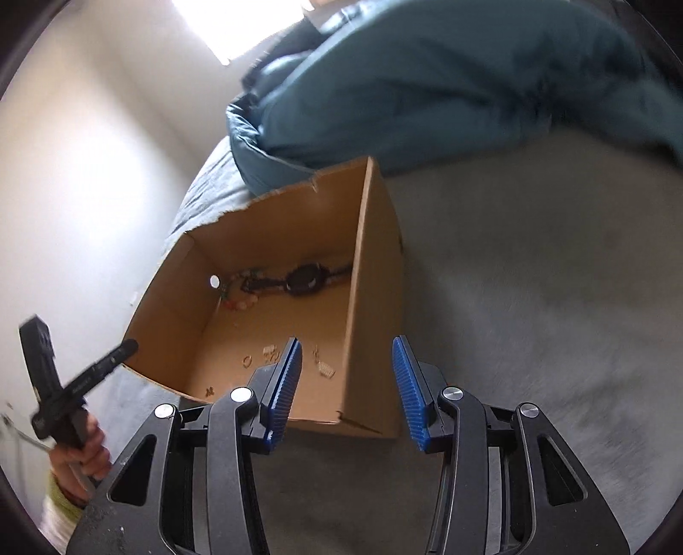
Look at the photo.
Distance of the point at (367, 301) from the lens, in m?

Roughly 0.157 m.

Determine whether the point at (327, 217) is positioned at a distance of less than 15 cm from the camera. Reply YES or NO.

NO.

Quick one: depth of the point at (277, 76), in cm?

Roughly 48.2 cm.

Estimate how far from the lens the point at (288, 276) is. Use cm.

Roughly 31.1 cm.

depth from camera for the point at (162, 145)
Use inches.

Roughly 54.0 in.

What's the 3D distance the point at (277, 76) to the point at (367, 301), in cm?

Roughly 63.9 cm.

